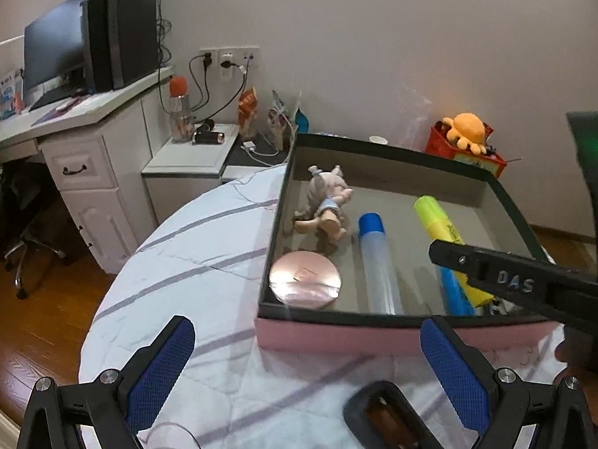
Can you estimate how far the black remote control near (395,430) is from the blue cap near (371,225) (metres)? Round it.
0.18 m
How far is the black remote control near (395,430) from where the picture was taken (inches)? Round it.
5 in
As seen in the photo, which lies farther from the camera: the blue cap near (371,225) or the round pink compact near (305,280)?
the blue cap
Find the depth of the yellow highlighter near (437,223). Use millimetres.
192 mm
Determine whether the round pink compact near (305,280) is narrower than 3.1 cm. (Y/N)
N
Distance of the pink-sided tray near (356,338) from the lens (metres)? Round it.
0.17 m
